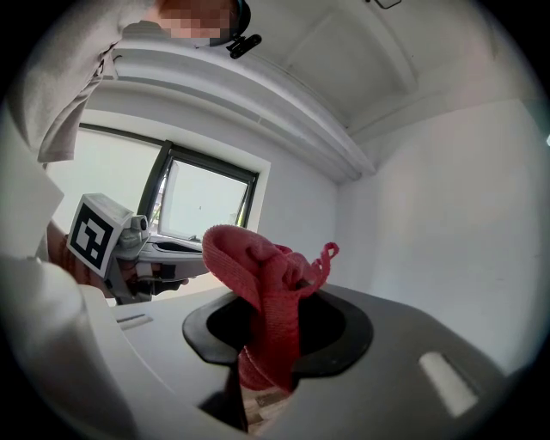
Verify: the point at (320,172) has smaller depth from the camera than the point at (346,156).
Answer: no
How much more distant than the point at (171,173) is the point at (323,189)?
Answer: 38 centimeters behind.
How far is the point at (363,147) away from the point at (320,172)?
Answer: roughly 68 centimeters
The point at (346,156) is how far from the point at (242,179)?
Answer: About 108 centimeters, straight-line.
